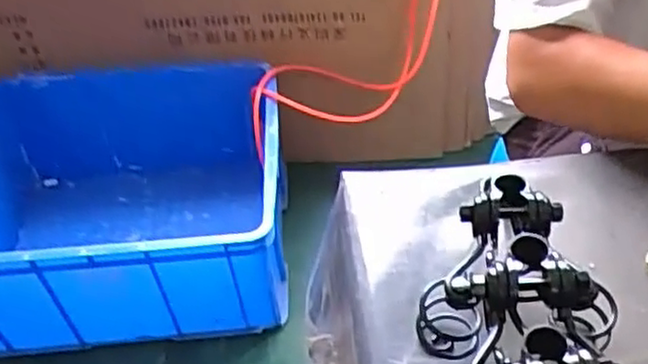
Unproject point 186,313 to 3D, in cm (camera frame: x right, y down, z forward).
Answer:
(-25.1, 24.4, 133.0)

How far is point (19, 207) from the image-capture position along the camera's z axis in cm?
163.1

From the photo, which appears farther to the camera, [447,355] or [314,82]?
[314,82]

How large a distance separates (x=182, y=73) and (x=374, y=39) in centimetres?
41.6

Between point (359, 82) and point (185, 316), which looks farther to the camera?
point (359, 82)

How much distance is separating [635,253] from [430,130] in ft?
3.42

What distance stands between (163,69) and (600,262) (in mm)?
1197

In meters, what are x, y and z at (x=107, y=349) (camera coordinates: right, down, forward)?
(-0.399, 0.313, 1.349)

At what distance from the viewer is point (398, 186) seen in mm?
1027

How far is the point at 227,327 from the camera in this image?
1364mm

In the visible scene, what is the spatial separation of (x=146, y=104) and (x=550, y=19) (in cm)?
113.8

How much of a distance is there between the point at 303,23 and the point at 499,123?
2.069 feet

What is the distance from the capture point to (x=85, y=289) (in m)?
1.24

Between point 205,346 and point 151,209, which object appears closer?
point 205,346

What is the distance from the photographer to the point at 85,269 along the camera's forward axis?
3.918ft

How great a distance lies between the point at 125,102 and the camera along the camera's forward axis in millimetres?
1613

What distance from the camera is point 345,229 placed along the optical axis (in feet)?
1.88

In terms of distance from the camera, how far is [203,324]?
135.3cm

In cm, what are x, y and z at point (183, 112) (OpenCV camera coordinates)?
(-30.6, -15.3, 159.8)

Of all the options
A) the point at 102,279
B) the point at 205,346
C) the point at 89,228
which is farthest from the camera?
the point at 89,228

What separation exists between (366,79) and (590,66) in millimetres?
937

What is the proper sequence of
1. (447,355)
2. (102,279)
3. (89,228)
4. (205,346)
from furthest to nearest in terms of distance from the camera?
(89,228)
(205,346)
(102,279)
(447,355)

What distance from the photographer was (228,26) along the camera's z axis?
4.866ft
